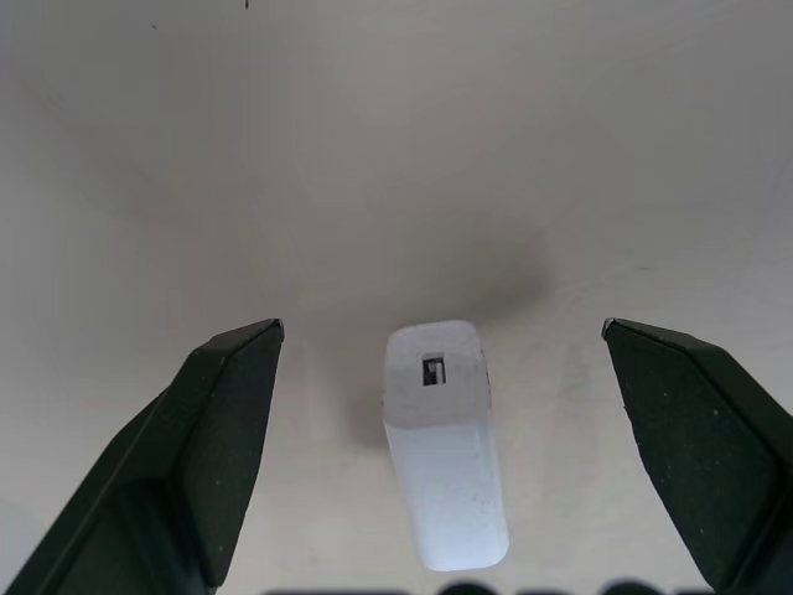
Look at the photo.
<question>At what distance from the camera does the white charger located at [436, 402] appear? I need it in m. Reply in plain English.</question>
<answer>Relative to the camera, the white charger located at [436, 402] sits at a depth of 0.10m.</answer>
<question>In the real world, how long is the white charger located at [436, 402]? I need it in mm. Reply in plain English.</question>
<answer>Based on the photo, the length of the white charger located at [436, 402] is estimated at 60mm.</answer>
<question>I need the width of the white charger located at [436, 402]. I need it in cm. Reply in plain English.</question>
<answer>Measured across, the white charger located at [436, 402] comes to 2cm.</answer>
